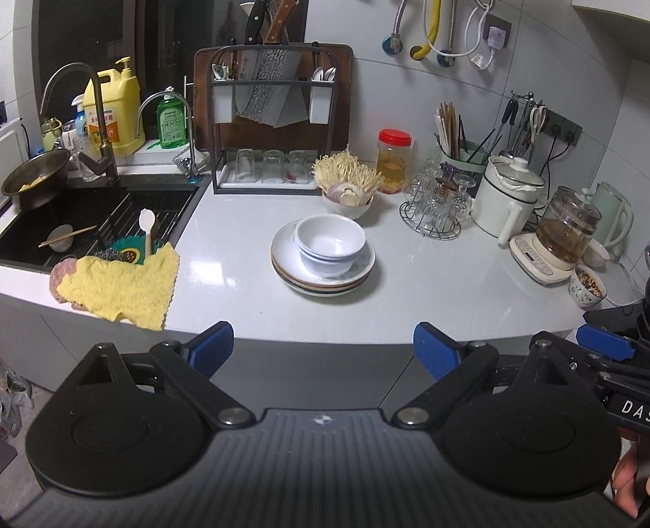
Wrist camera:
Please report the distance between the lens and point <125, 74>.
1: 45.9 cm
2: 138.1 cm
3: 95.7 cm
4: 66.3 cm
4: 66.3 cm
Tell me the distance from the viewpoint to point <380, 273>.
1: 197.7 cm
2: 58.3 cm
3: 31.6 cm
4: 107.4 cm
2: 58.3 cm
Which is the more distant of point <250, 229> and point <152, 369>?
1: point <152, 369>
2: point <250, 229>
2: point <250, 229>
